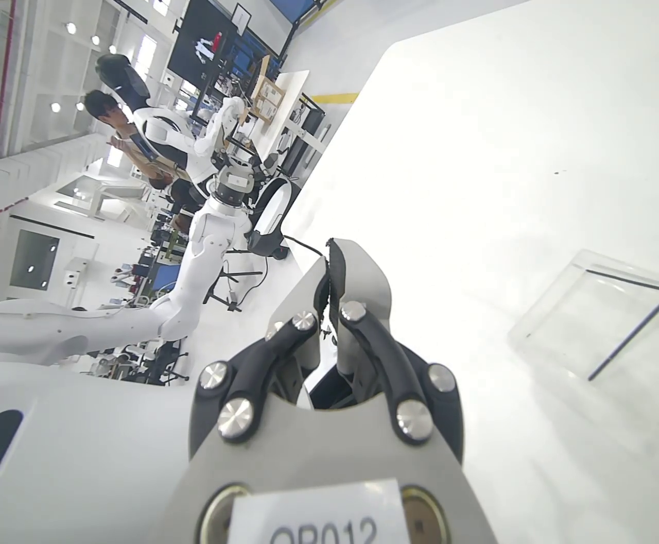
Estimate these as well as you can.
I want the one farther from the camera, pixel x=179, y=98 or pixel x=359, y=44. Pixel x=179, y=98
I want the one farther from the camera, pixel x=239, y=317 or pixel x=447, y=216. Pixel x=239, y=317
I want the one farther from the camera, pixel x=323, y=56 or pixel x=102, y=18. Pixel x=102, y=18
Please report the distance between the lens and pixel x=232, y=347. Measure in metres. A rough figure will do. Around 2.5 metres
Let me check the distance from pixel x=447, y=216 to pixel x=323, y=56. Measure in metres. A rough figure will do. Around 3.6 metres
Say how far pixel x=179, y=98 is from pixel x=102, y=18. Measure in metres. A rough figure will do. Around 1.5 metres
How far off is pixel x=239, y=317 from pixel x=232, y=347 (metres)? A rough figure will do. Around 0.3 metres
